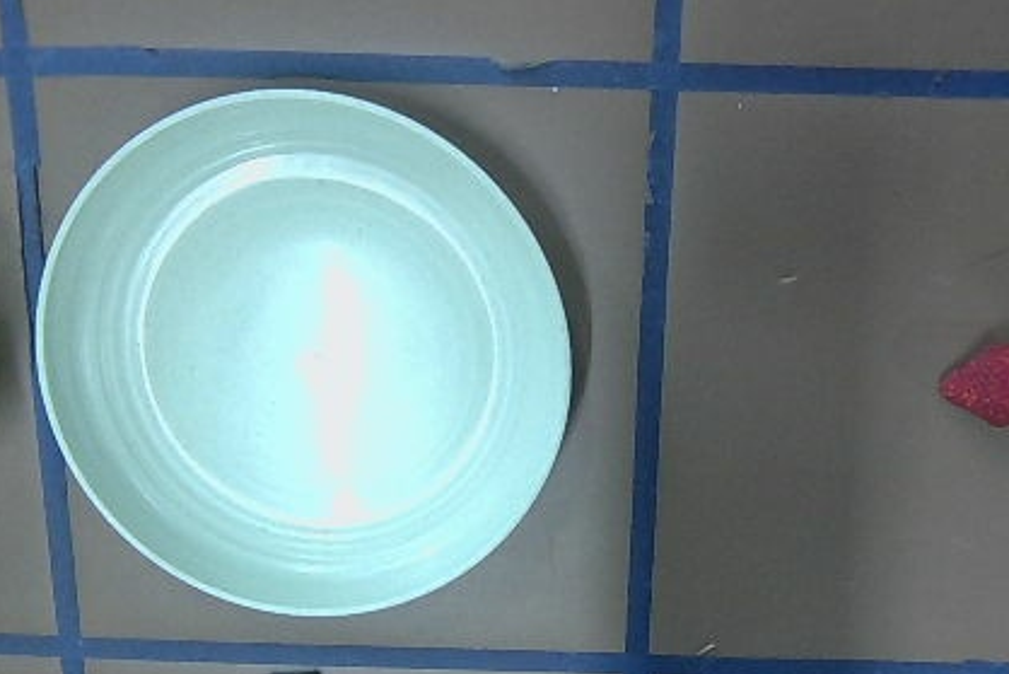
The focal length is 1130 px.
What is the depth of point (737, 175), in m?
0.420
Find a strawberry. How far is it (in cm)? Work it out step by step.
Position in the image: (1002, 385)
Edges: (988, 349), (1003, 425)
Size in pixels = √((1003 - 988)² + (425 - 349)²) = 77 px
Actual size ≈ 2.9 cm
Depth = focal length × actual size / size in pixels = 1130 × 2.9 / 77 = 42.6 cm
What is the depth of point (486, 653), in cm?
47.1
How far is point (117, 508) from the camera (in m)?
0.431
